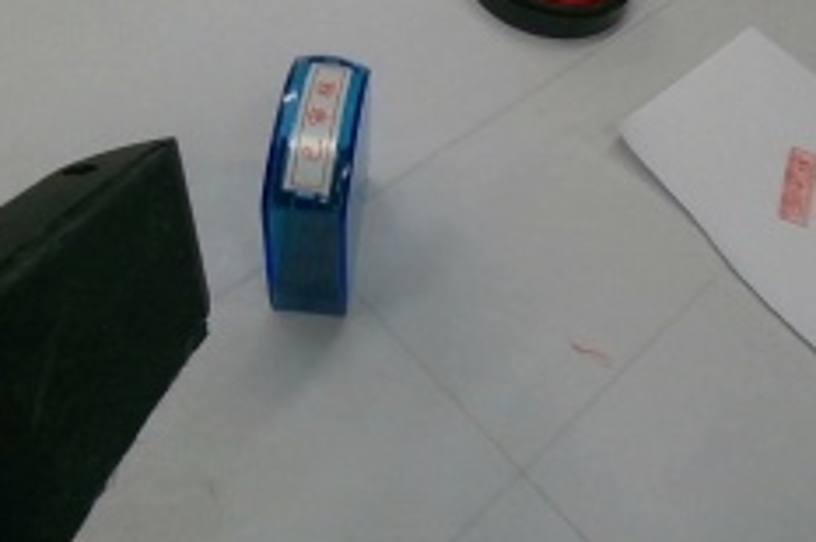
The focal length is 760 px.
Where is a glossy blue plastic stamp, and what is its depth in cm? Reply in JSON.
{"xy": [316, 152], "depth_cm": 17.4}
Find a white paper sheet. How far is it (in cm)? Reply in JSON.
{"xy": [751, 138], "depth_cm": 27.9}
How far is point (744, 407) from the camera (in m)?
0.22
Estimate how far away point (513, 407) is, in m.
0.20
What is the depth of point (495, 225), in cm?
23.4
